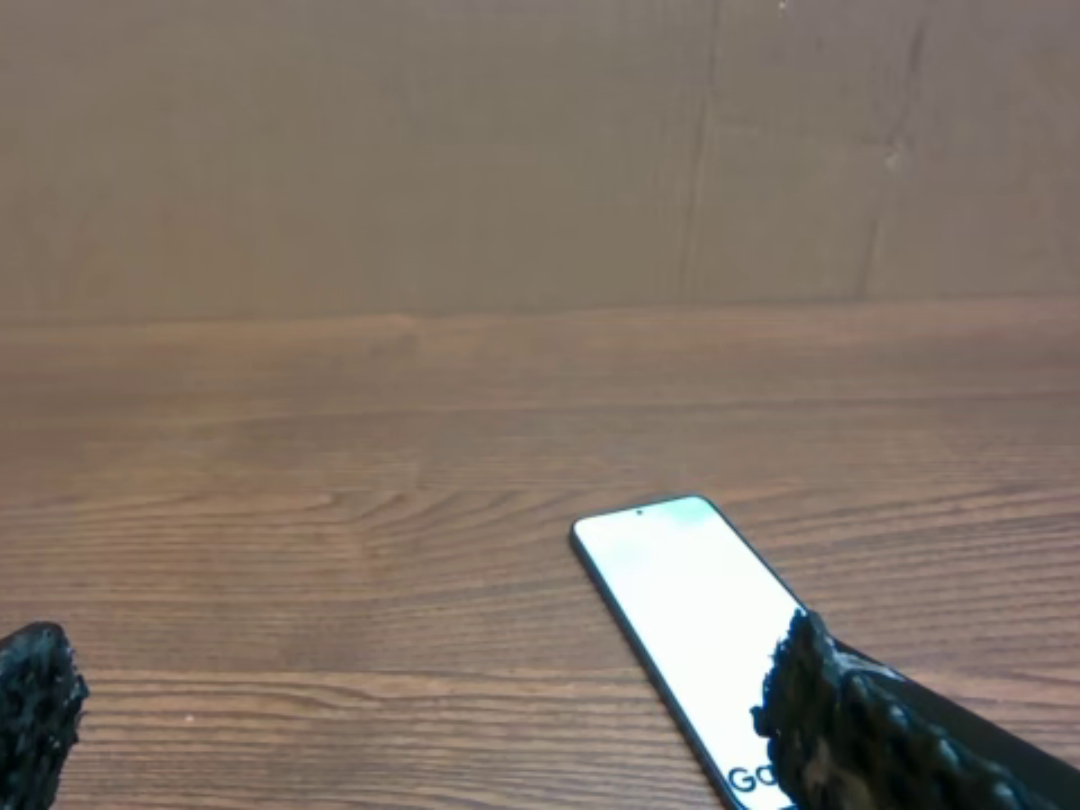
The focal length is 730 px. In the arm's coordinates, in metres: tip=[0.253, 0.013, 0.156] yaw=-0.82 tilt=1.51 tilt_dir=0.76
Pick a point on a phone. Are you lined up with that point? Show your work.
Phone: pixel (700, 604)
Spot straight below the gripper: below the image
Error right in the image ≈ 0.106 m
Error up in the image ≈ 0.162 m
Image right, in the arm's axes = (cos(yaw), sin(yaw)) = (cos(-0.82), sin(-0.82)) = (0.682, -0.731)
Image up, in the arm's axes = (-sin(yaw), cos(yaw)) = (0.731, 0.682)
Move = error right × image right + error up × image up = 0.106 × (0.682, -0.731) + 0.162 × (0.731, 0.682) = (0.191, 0.033) m
New position = tip + move = (0.253, 0.013) + (0.191, 0.033) = (0.444, 0.046) m
Distance to move = √(0.191² + 0.033²) = 0.194 m
Lined up (within 0.02 m)? 0.194 ≥ 0.02, so no
